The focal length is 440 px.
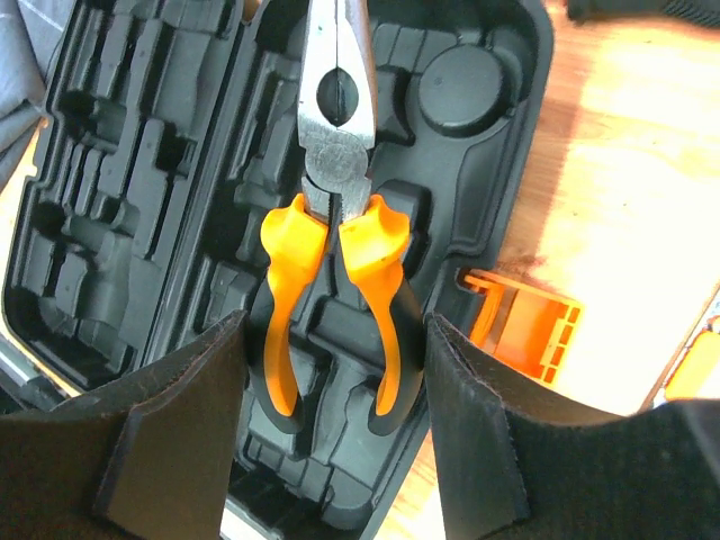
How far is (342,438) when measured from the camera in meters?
0.187

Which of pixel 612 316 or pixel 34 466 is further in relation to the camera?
pixel 612 316

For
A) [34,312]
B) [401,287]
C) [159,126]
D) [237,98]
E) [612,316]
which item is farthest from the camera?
[34,312]

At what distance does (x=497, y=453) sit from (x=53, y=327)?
12.92 inches

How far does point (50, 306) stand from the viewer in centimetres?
30.3

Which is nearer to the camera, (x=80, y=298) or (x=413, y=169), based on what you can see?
(x=413, y=169)

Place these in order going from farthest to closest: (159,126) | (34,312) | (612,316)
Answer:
(34,312), (159,126), (612,316)

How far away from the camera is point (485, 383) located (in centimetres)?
8.8

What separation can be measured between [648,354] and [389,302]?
4.51 inches

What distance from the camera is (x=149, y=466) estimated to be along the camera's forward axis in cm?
6.9

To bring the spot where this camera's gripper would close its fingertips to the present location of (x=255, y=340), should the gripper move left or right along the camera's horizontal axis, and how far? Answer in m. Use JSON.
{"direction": "left", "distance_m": 0.023}

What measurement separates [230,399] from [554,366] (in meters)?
0.126

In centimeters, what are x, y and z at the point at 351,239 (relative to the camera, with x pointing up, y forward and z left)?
(0.7, 11.0, 0.1)

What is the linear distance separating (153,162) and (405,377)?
198 millimetres

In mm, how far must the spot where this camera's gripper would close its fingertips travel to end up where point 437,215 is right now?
72

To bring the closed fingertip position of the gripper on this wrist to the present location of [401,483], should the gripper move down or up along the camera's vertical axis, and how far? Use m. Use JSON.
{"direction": "down", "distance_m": 0.066}

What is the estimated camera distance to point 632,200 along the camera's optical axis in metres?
0.170

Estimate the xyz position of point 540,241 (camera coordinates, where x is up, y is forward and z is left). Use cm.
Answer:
(1.1, 18.3, -7.7)

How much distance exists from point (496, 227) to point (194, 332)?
0.530 feet

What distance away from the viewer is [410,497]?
0.662 feet

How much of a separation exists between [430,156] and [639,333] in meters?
0.110

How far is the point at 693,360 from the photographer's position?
6.06 inches

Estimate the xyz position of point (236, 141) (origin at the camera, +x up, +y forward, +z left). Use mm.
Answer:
(63, 219, 60)

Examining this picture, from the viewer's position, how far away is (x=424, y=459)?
0.652ft

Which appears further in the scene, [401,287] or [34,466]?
[401,287]

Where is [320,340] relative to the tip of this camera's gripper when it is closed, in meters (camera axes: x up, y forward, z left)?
(-0.016, 0.063, 0.011)

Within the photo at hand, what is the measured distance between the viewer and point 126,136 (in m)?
0.258
